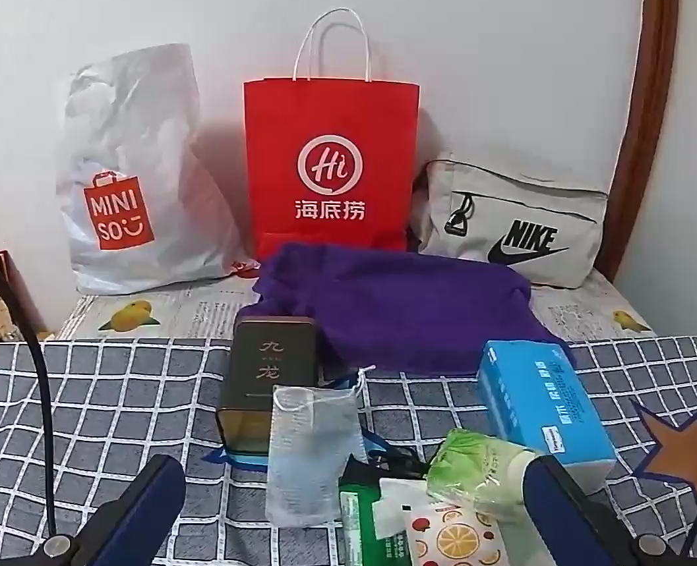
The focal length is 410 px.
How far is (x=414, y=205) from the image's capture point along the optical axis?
0.619 m

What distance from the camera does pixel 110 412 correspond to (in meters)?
0.341

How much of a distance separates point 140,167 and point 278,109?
0.621 ft

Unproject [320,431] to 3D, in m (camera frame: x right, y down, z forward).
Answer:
(-0.022, 0.112, 0.292)

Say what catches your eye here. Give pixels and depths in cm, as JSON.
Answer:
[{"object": "white Miniso bag", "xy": [125, 202], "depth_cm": 43.5}, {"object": "dark tin", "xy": [267, 387], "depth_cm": 31.1}, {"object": "grey Nike pouch", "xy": [514, 225], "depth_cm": 56.9}, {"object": "purple towel", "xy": [402, 301], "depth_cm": 52.8}, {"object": "blue tissue pack", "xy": [544, 403], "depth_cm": 30.9}, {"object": "red paper bag", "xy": [331, 163], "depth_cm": 53.0}]

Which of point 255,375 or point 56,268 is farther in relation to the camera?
point 56,268

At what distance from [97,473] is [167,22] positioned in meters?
0.617

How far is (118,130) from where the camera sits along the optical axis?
15.62 inches

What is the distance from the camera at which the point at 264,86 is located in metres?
0.478

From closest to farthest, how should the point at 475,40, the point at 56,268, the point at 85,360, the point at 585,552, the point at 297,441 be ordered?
the point at 585,552 → the point at 297,441 → the point at 85,360 → the point at 475,40 → the point at 56,268

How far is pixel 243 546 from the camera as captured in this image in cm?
24.2

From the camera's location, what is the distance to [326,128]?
50.7 centimetres

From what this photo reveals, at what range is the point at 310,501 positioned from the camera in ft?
0.881

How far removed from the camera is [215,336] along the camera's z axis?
0.460 m

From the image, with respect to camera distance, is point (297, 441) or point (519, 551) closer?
point (519, 551)

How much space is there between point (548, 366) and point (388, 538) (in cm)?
22.4

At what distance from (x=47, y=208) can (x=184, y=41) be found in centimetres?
39.2

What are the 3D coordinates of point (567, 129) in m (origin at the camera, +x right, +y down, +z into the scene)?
(0.413, -0.311, 0.661)
